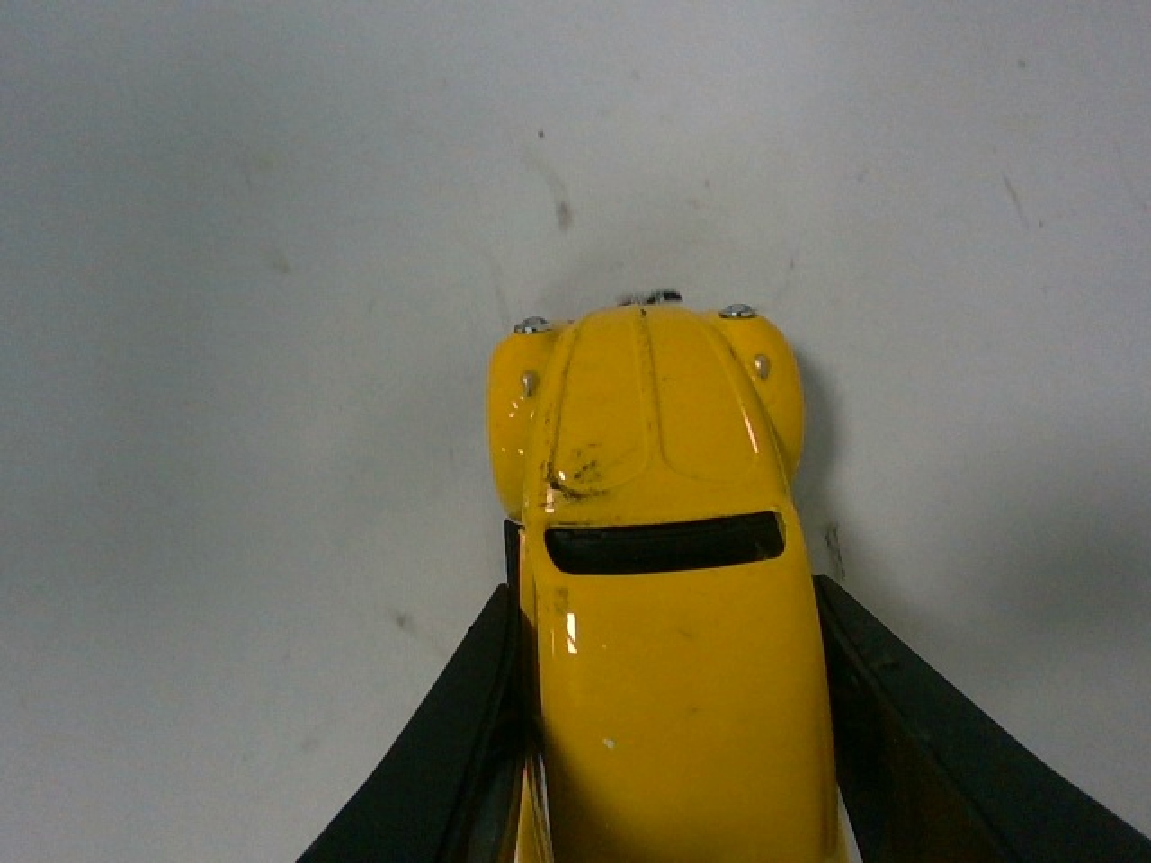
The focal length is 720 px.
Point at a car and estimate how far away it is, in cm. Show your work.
Position in the image: (644, 418)
Edge pixels: (517, 594), (810, 573)
Apparent size = √((810 - 517)² + (594 - 573)²) = 294 px
Real size ≈ 3.5 cm
Depth = focal length · real size / apparent size = 720 · 3.5 / 294 = 8.6 cm
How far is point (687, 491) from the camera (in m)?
0.090
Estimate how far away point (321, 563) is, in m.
0.121
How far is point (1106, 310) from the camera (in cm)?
13.3
